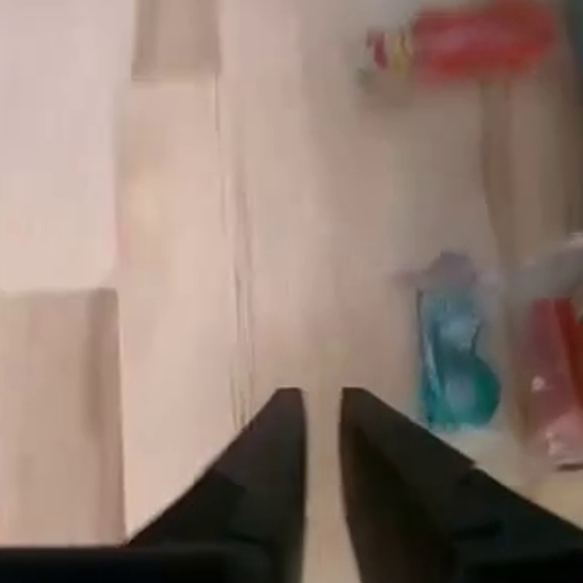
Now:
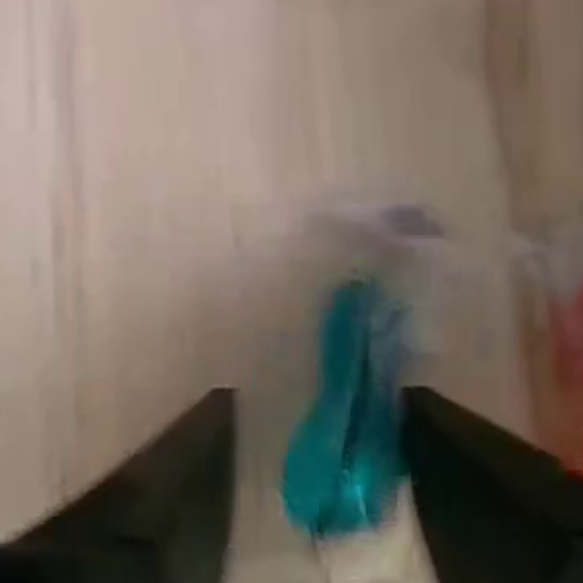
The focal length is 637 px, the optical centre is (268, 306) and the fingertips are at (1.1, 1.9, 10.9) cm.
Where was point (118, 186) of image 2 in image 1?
[272, 252]
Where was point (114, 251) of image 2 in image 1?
[270, 291]
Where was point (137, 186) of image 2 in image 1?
[283, 254]
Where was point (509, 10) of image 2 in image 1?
[496, 143]
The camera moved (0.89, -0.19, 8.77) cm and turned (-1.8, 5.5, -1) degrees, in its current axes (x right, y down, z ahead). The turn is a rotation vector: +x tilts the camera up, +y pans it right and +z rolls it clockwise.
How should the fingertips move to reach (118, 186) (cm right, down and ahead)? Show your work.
Match in image 1: (272, 252)
Lens distortion: small
Without the rotation = (272, 252) rotated by (1.8, -5.5, 1) degrees = (212, 231)
Shift in x = 212 - 118 = 94 px
Pixels from centre = 212 - 268 = -56 px
Depth = (focal length * move right - pixels from centre * move ahead) / shift = (637 * 0.89 - (-56) * 8.77) / 94 = (566.93 - (-491.12)) / 94 = 1058.05 / 94 = 11.3 cm
Right of the camera = (x - centre x) * depth / focal length = (118 - 268) * 11.3 / 637 = -2.7 cm
Down from the camera = (y - centre y) * depth / focal length = (186 - 306) * 11.3 / 637 = -2.1 cm
Offset = (right, down, depth) - fingertips = (-2.7, -2.1, 11.3) - (1.1, 1.9, 10.9) = (-3.8, -4.0, 0.4) cm
Between the fingers? no
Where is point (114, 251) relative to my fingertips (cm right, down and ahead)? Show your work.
Match in image 1: (270, 291)
Lens distortion: small
Without the rotation = (270, 291) rotated by (1.8, -5.5, 1) degrees = (209, 270)
Shift in x = 209 - 114 = 95 px
Pixels from centre = 209 - 268 = -59 px
Depth = (focal length * move right - pixels from centre * move ahead) / shift = (637 * 0.89 - (-59) * 8.77) / 95 = (566.93 - (-517.43)) / 95 = 1084.36 / 95 = 11.4 cm
Right of the camera = (x - centre x) * depth / focal length = (114 - 268) * 11.4 / 637 = -2.8 cm
Down from the camera = (y - centre y) * depth / focal length = (251 - 306) * 11.4 / 637 = -1.0 cm
Offset = (right, down, depth) - fingertips = (-2.8, -1.0, 11.4) - (1.1, 1.9, 10.9) = (-3.9, -2.9, 0.5) cm
Between the fingers? no
